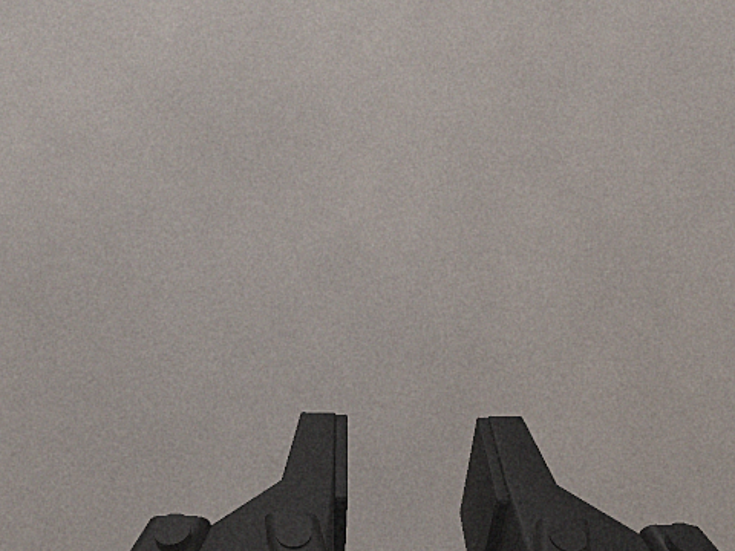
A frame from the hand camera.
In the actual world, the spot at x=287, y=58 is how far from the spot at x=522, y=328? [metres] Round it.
I'd say 0.08 m.
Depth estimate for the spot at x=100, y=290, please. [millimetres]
It's roughly 135 mm from the lens.
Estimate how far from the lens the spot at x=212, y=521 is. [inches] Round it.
Estimated at 5 in.
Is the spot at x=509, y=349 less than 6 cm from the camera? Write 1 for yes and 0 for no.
0
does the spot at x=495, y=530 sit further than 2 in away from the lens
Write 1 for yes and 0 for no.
1
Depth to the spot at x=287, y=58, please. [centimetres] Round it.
15 cm from the camera.
